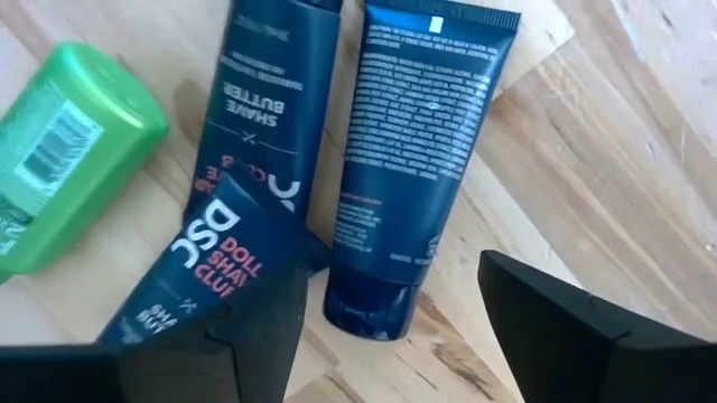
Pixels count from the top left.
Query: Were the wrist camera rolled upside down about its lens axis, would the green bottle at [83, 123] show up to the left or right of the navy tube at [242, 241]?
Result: Right.
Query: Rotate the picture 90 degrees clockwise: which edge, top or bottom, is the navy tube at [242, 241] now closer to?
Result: Top.
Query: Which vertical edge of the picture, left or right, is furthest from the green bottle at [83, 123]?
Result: Right.
